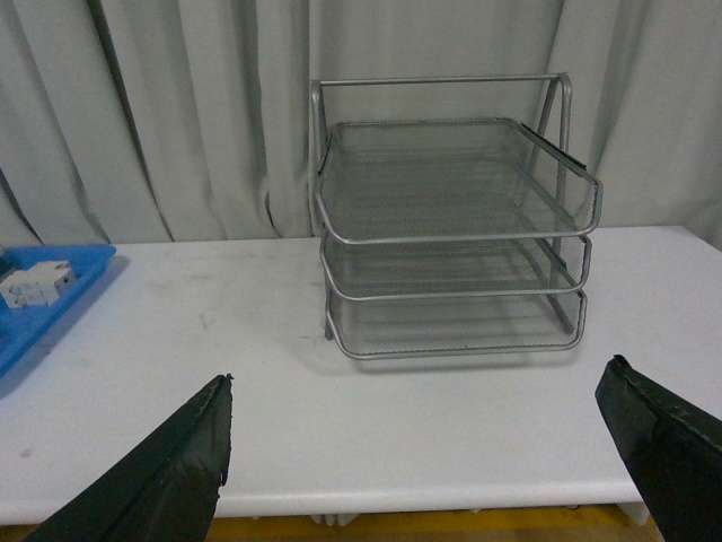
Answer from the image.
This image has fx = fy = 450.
So how far away from us is pixel (672, 370) in this picture in inches? approximately 18.4 inches
Depth reading at pixel (359, 470) in inches? approximately 14.8 inches
Which one's further back, pixel (318, 55) or pixel (659, 474)? pixel (318, 55)
Determine the distance from pixel (659, 474) to pixel (71, 159). [inches] approximately 30.5 inches
